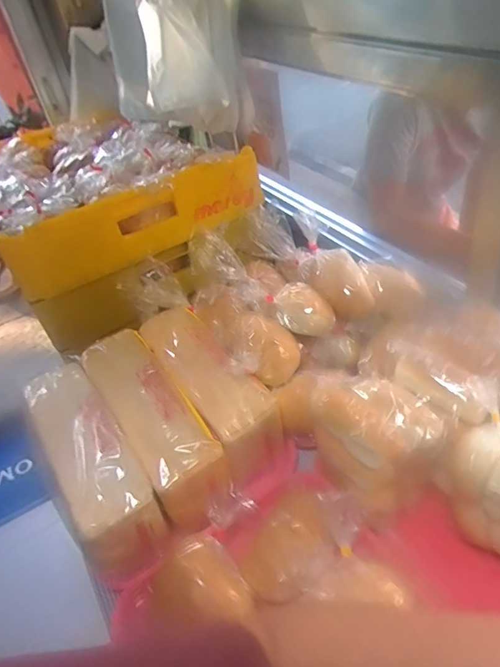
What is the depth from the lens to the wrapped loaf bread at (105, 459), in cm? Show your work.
Opposite edges: (51, 371), (140, 571)
Actual size parallel to the image plane ≈ 30.7 cm
Size in the image = √((140 - 51)² + (571 - 371)²) = 219 px
Focal length ≈ 470 px
Depth = focal length × actual size / size in the image = 470 × 30.7 / 219 = 65.9 cm
